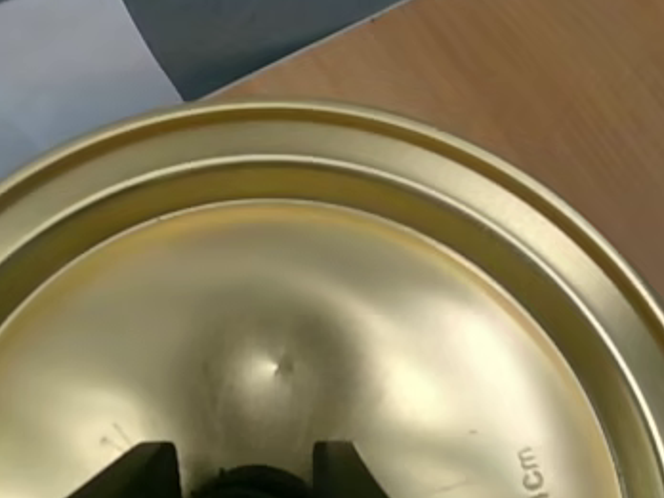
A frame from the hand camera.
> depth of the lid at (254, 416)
~14.3 centimeters
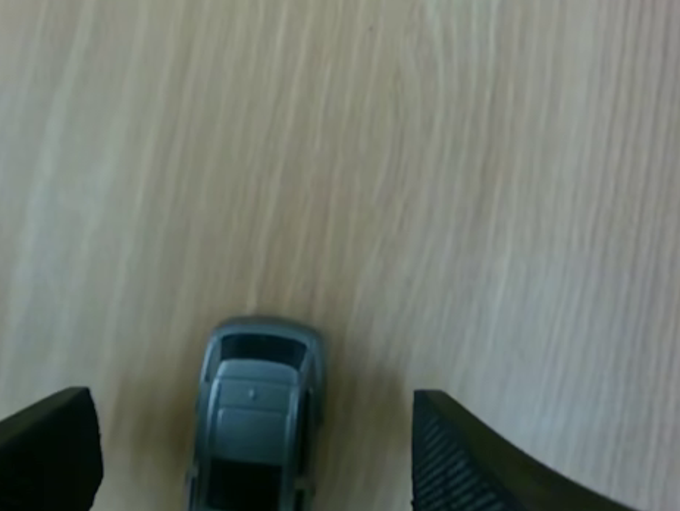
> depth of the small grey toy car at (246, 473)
~10.8 centimeters
